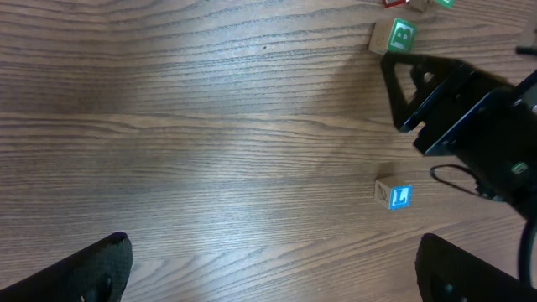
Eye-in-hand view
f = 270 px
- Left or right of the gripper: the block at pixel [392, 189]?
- right
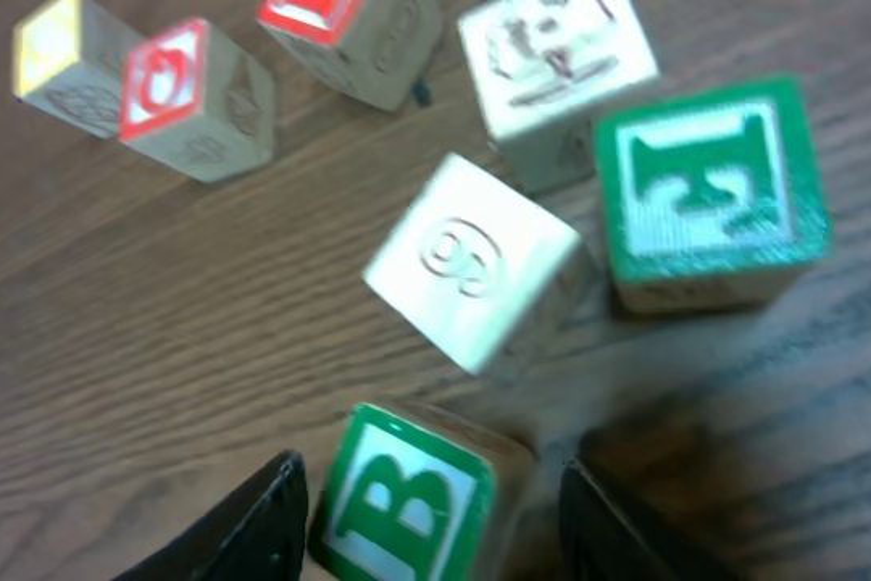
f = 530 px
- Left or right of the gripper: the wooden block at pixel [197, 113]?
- left
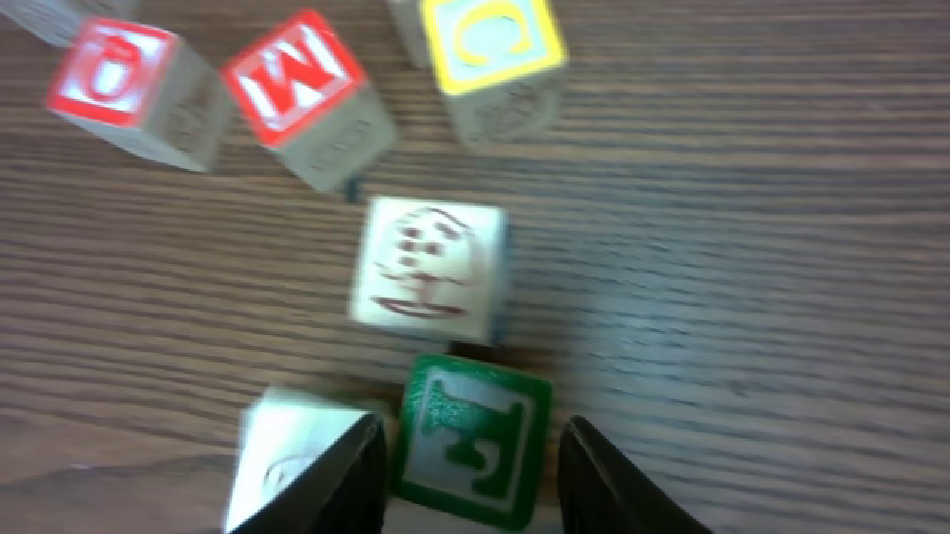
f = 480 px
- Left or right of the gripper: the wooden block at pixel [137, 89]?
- left
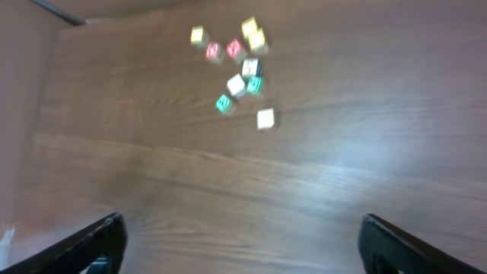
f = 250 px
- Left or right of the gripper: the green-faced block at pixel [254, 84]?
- right
